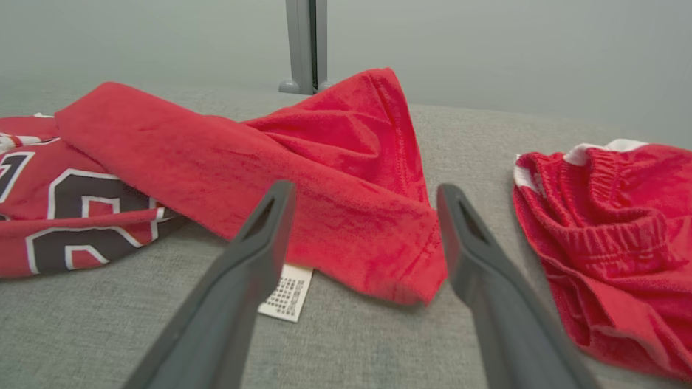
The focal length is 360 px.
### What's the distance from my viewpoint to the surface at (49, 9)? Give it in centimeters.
The surface at (49, 9) sits about 62.2 cm away.

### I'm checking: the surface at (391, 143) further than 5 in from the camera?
Yes

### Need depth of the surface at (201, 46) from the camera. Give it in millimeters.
About 624 mm.

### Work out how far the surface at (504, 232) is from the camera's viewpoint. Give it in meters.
It's 0.213 m away.

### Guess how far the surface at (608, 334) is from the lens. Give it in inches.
Depth: 5.5 in.

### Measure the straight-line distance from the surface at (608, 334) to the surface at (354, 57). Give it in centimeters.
55.8 cm

